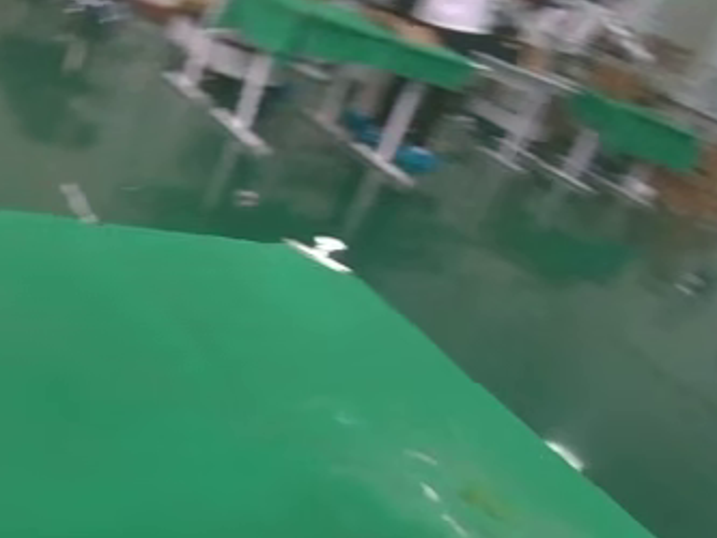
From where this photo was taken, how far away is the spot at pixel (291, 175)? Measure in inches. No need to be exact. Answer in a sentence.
The spot at pixel (291, 175) sits 142 inches from the camera.
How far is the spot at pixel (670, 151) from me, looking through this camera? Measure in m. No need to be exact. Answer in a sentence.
Looking through the camera, the spot at pixel (670, 151) is about 5.44 metres away.
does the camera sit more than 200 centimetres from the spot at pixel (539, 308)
Yes
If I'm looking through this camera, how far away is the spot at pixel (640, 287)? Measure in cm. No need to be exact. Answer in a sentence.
From the viewpoint of this photo, the spot at pixel (640, 287) is 413 centimetres away.
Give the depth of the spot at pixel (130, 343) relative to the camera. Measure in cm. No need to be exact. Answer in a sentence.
In this image, the depth of the spot at pixel (130, 343) is roughly 62 centimetres.
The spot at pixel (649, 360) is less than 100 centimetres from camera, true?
No
